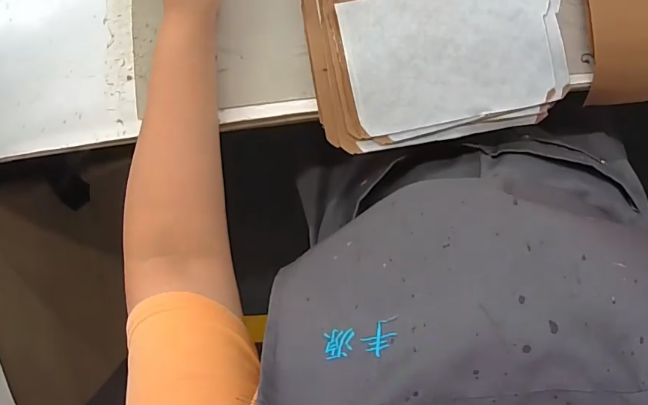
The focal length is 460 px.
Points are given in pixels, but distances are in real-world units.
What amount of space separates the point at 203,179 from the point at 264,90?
0.311 ft

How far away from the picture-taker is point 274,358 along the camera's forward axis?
0.240m

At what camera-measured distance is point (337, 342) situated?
0.232 m

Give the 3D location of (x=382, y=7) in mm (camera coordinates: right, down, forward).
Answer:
(44, -151, 335)

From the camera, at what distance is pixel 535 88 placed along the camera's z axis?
333mm

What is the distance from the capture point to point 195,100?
34.6cm

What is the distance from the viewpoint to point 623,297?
181 mm

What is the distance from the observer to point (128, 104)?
1.318 ft

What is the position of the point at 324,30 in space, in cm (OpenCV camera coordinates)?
(-0.2, -13.6, 34.8)

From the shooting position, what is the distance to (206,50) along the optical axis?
0.346 m

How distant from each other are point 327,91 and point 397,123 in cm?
6.1

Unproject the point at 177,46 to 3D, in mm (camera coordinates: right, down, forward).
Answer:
(-116, -116, 328)

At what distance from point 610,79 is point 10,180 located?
851 mm

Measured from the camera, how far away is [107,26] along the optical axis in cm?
38.9

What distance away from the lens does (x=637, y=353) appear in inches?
6.46
